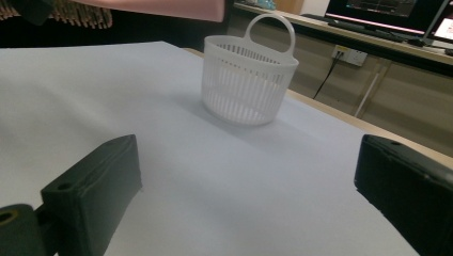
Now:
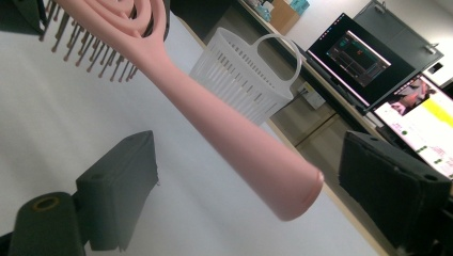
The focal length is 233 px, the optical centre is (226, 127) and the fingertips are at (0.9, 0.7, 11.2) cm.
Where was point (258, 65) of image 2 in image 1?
[257, 51]
